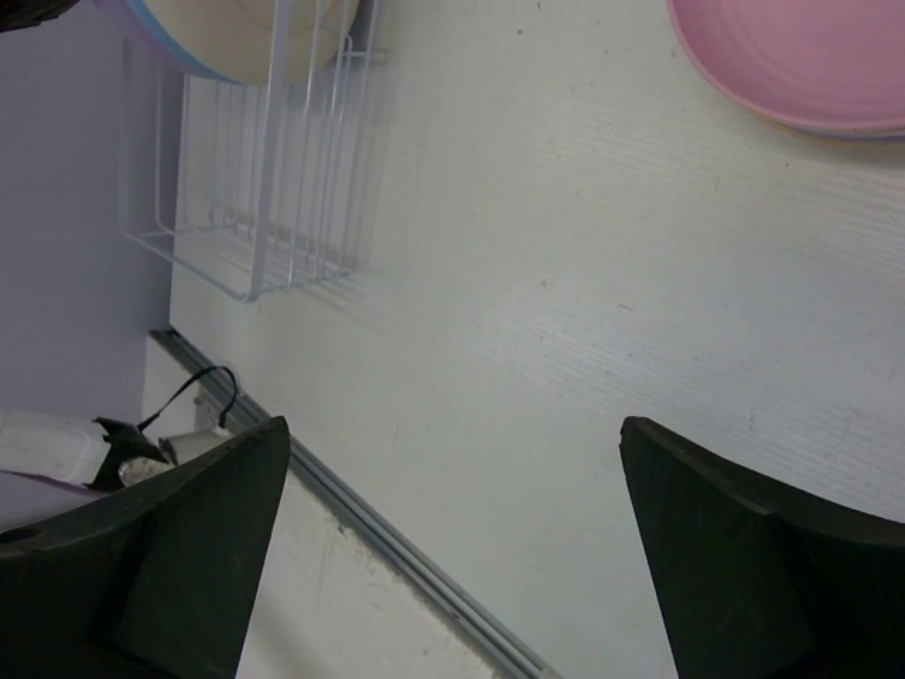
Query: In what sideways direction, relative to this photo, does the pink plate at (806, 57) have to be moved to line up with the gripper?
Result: Left
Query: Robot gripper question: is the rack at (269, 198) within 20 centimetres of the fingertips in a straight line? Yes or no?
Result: No
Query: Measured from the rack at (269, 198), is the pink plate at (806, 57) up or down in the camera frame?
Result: Up
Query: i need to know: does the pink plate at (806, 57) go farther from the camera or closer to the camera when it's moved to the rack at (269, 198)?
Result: Farther
